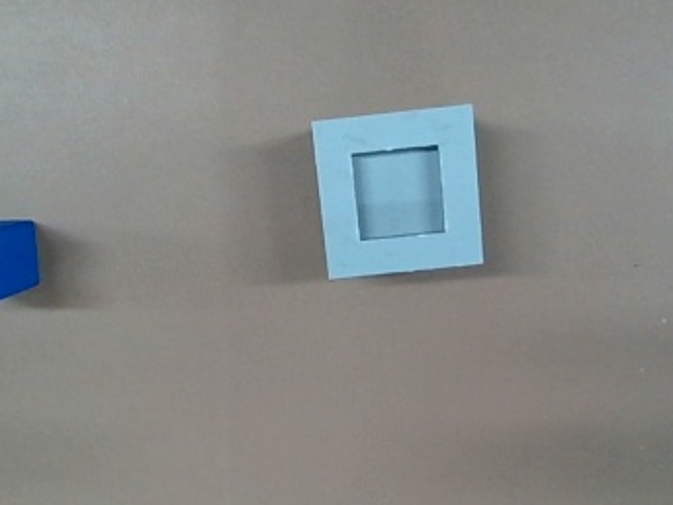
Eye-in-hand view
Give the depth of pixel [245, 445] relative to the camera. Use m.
0.533
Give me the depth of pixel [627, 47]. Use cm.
49.6
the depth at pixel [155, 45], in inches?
19.9
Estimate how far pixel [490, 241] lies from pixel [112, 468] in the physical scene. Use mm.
315
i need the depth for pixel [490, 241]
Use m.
0.511
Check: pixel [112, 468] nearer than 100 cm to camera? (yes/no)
yes
